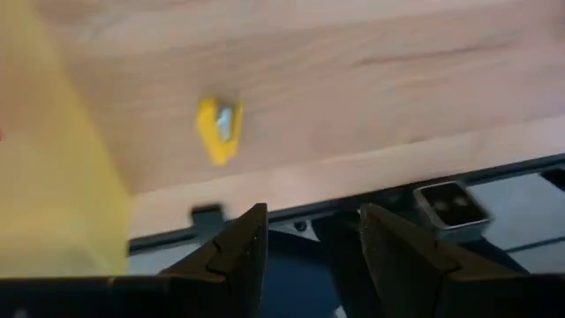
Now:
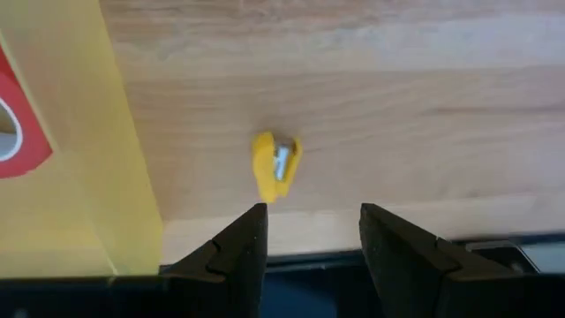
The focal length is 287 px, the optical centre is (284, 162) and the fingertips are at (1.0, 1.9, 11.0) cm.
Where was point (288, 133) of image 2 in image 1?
[230, 97]
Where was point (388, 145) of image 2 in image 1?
[327, 99]
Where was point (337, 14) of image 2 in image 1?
out of view
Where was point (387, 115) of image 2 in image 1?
[320, 70]
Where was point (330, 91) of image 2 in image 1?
[261, 51]
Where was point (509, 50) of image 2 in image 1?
out of view
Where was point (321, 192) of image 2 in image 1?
[273, 150]
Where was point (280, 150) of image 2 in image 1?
[222, 114]
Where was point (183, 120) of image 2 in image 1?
[128, 95]
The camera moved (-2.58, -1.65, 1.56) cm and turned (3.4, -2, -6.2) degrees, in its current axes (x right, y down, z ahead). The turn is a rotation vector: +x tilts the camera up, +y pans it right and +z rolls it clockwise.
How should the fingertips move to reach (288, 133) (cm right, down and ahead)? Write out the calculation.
Match in image 1: (230, 97)
Lens distortion: small
Corrected for the turn = (230, 97) rotated by (-3.4, 2, 6.2) degrees = (247, 110)
Shift in x = 247 - 288 = -41 px
Pixels from centre = 247 - 284 = -37 px
Depth = (focal length * move right - pixels from centre * move ahead) / shift = (287 * (-2.58) - (-37) * 1.56) / (-41) = (-740.46 - (-57.72)) / (-41) = -682.74 / (-41) = 16.7 cm
Right of the camera = (x - centre x) * depth / focal length = (288 - 284) * 16.7 / 287 = 0.2 cm
Down from the camera = (y - centre y) * depth / focal length = (133 - 162) * 16.7 / 287 = -1.7 cm
Offset = (right, down, depth) - fingertips = (0.2, -1.7, 16.7) - (1.0, 1.9, 11.0) = (-0.8, -3.6, 5.7) cm
Between the fingers? no
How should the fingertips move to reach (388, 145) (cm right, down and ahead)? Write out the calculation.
Match in image 1: (327, 99)
Lens distortion: small
Corrected for the turn = (327, 99) rotated by (-3.4, 2, 6.2) degrees = (342, 122)
Shift in x = 342 - 388 = -46 px
Pixels from centre = 342 - 284 = 58 px
Depth = (focal length * move right - pixels from centre * move ahead) / shift = (287 * (-2.58) - 58 * 1.56) / (-46) = (-740.46 - 90.48) / (-46) = -830.94 / (-46) = 18.1 cm
Right of the camera = (x - centre x) * depth / focal length = (388 - 284) * 18.1 / 287 = 6.6 cm
Down from the camera = (y - centre y) * depth / focal length = (145 - 162) * 18.1 / 287 = -1.1 cm
Offset = (right, down, depth) - fingertips = (6.6, -1.1, 18.1) - (1.0, 1.9, 11.0) = (5.6, -3.0, 7.1) cm
Between the fingers? no
